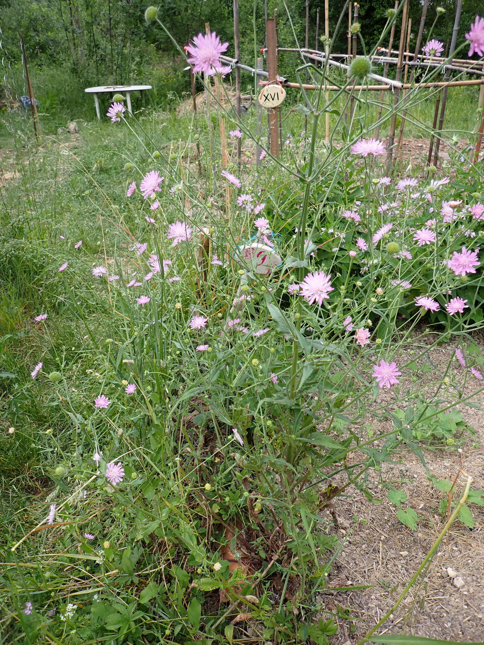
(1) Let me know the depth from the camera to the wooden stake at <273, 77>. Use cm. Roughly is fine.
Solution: 435
